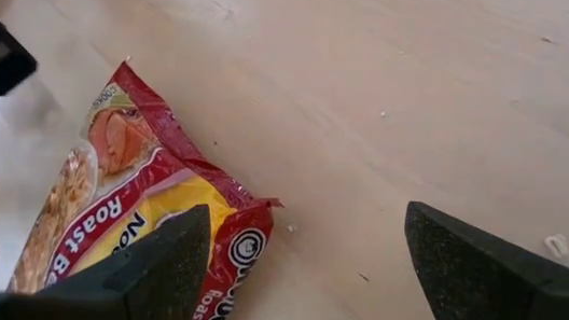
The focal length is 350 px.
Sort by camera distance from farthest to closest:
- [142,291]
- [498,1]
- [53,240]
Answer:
[53,240]
[498,1]
[142,291]

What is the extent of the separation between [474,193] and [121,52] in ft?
0.702

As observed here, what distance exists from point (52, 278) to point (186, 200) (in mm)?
73

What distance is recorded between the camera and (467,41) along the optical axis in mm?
132

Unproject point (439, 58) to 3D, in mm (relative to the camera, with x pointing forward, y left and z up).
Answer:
(135, -59, 39)

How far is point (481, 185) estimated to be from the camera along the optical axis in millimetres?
120

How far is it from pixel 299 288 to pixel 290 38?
0.369ft

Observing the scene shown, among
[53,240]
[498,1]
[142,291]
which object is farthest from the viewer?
[53,240]

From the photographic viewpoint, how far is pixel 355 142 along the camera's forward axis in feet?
0.465

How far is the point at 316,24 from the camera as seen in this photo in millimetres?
162

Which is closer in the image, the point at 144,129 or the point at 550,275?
the point at 550,275

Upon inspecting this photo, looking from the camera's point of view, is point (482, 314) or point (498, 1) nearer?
point (482, 314)

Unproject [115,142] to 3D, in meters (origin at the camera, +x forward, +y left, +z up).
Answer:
(0.162, 0.079, 0.008)

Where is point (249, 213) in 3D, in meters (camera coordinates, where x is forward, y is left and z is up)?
(0.134, 0.013, -0.021)

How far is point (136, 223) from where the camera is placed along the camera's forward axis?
0.468 ft

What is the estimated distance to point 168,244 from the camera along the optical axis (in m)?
0.075

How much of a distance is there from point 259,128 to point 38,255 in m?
0.122

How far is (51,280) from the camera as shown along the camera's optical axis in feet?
0.495

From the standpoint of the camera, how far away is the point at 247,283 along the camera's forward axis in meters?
0.148

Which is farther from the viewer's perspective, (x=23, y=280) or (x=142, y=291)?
(x=23, y=280)

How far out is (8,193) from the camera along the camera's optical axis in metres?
0.243

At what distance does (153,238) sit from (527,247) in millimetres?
111

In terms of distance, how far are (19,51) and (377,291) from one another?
0.728 ft
